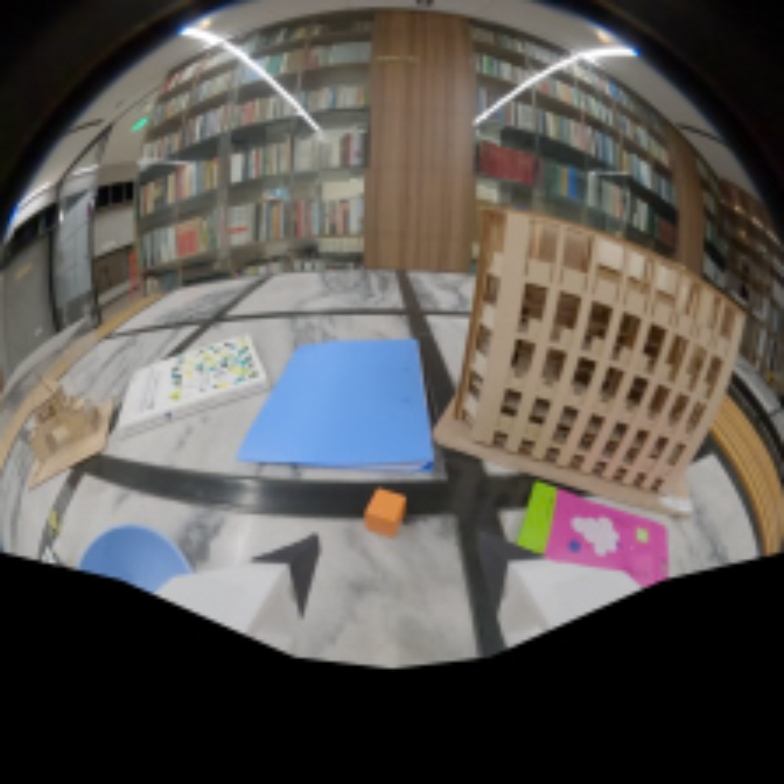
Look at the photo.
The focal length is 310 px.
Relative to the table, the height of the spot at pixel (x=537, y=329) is 0.161 metres.
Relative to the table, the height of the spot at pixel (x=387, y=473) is 0.000 metres.
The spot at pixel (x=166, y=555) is 0.057 metres above the table.
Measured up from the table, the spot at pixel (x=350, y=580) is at 0.000 metres.
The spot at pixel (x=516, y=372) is 0.109 metres above the table.
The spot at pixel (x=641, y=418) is 0.104 metres above the table.
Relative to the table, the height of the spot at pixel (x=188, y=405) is 0.016 metres.
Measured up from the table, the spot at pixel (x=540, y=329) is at 0.163 metres.
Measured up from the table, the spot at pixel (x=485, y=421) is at 0.046 metres.
